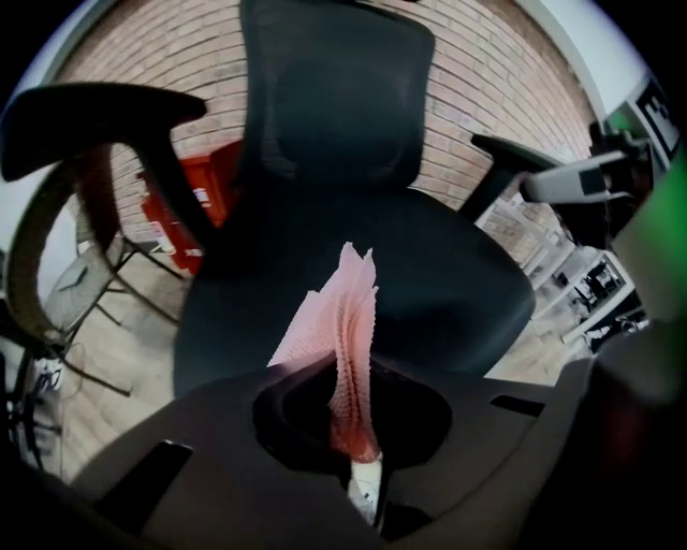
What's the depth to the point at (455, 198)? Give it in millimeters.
661 mm
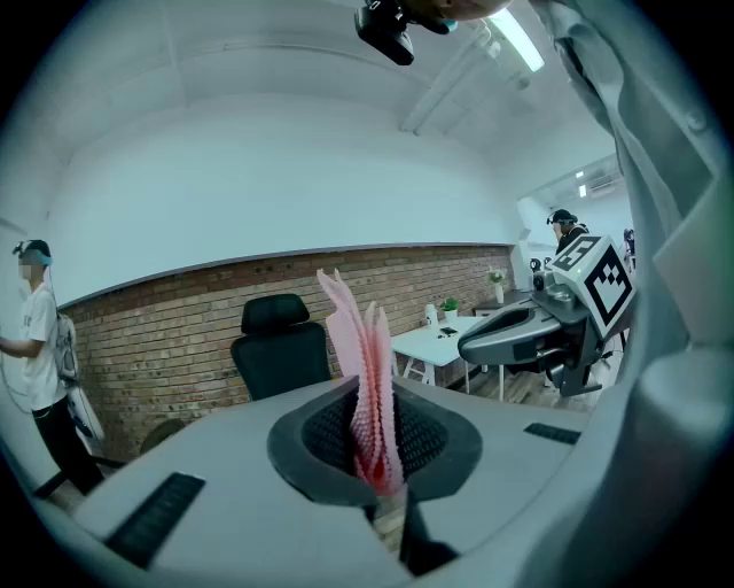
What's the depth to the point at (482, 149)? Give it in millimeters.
2568 mm
